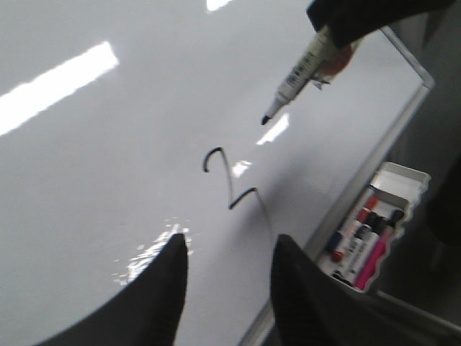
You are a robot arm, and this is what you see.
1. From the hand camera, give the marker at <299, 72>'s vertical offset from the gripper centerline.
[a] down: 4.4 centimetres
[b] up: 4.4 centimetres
[b]
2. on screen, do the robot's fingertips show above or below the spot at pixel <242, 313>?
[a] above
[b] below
[a]
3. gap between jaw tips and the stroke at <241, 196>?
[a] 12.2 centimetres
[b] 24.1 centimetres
[b]
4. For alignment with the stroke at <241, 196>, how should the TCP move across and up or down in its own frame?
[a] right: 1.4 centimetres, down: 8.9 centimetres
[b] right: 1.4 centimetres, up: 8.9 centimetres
[a]
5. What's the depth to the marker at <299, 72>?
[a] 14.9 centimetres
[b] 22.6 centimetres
[b]
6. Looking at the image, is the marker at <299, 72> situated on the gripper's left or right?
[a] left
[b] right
[b]
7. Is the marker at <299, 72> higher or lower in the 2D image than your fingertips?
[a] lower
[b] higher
[b]
